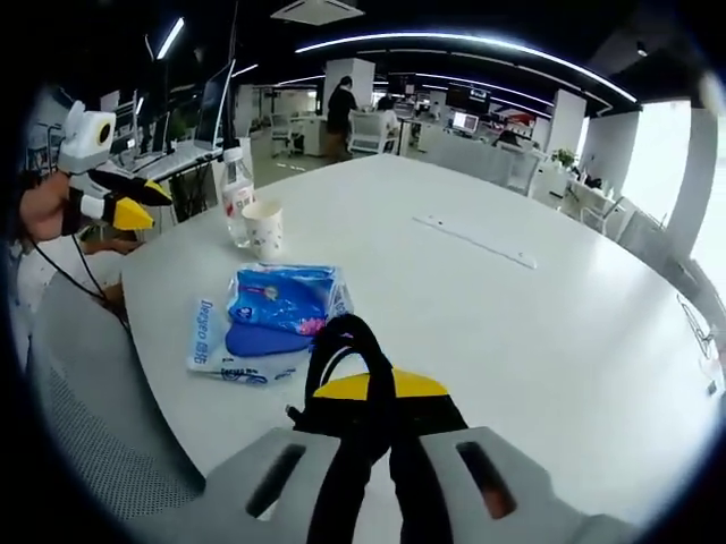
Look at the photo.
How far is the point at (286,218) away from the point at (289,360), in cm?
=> 34.3
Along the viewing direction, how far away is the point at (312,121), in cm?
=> 362.3
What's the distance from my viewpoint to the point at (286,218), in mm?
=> 487
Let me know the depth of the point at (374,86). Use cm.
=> 414.0
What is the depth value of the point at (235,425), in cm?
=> 16.2
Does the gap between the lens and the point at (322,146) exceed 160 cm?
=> yes
